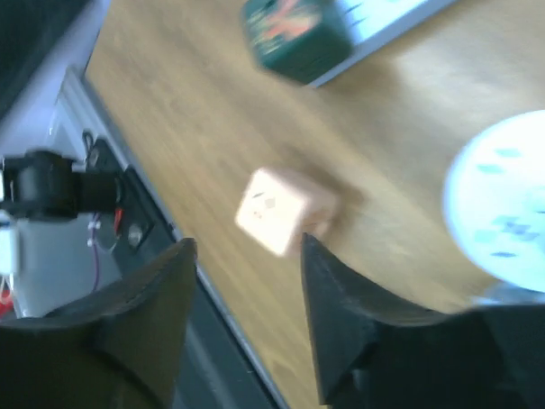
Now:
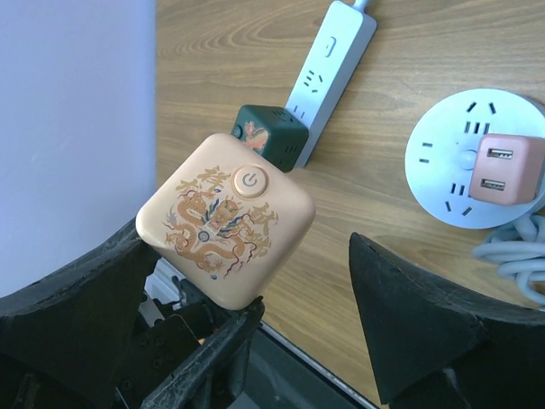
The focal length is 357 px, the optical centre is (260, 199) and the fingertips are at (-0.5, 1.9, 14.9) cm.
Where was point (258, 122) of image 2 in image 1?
out of view
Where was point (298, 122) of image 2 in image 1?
[343, 29]
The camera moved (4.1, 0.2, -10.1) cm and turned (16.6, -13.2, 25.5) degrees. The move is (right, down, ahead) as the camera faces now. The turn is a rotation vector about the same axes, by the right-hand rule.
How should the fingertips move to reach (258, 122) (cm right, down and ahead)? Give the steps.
Match in image 1: out of view, so can't triangulate
Estimated depth ≈ 34.5 cm
Right of the camera = (x − centre x) × depth ÷ focal length = (258 − 260) × 34.5 ÷ 357 = -0.2 cm
Down from the camera = (y − centre y) × depth ÷ focal length = (122 − 199) × 34.5 ÷ 357 = -7.4 cm
From the fingertips = (right, down, depth) − fingertips = (-0.2, -7.4, 34.5) − (-0.5, 1.9, 14.9) = (0.3, -9.3, 19.6) cm
Is that point where the fingertips would close? no
